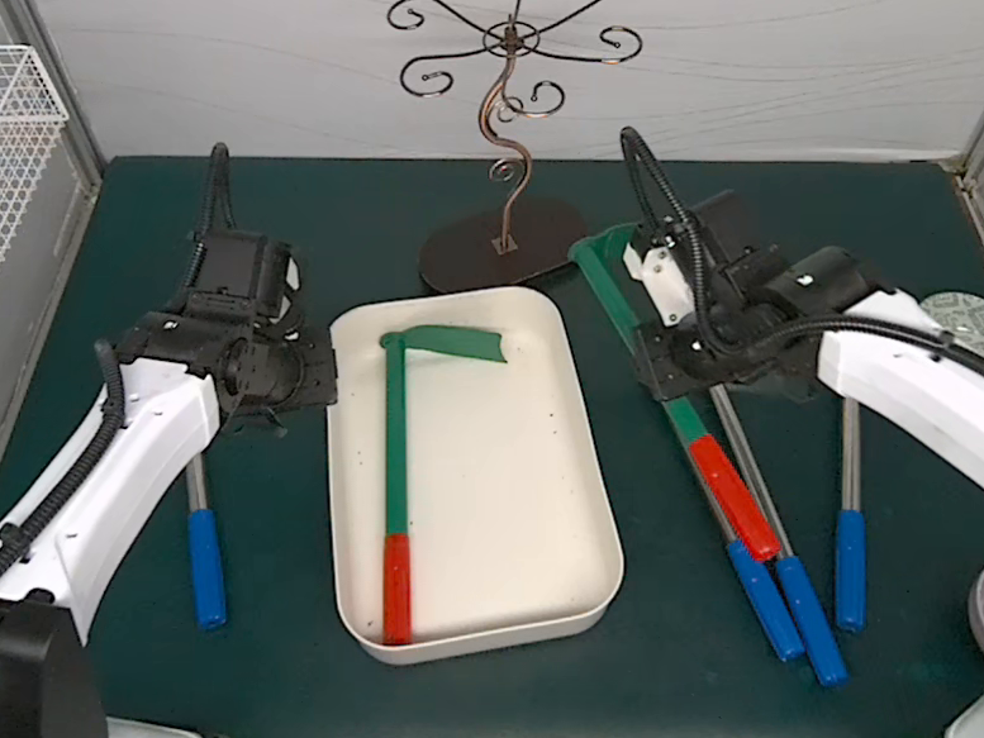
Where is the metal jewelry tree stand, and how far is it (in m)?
(508, 36), 0.909 m
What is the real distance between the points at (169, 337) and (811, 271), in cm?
42.7
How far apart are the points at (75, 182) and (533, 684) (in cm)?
87.5
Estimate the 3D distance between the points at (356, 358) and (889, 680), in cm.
60.1
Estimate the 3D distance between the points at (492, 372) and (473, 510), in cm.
16.5
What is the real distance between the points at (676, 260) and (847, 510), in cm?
40.4
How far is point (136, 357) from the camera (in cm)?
58.3
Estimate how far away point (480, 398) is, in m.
1.016
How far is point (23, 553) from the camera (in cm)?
45.1
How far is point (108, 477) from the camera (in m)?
0.505
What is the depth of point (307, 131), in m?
1.212
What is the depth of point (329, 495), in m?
0.859
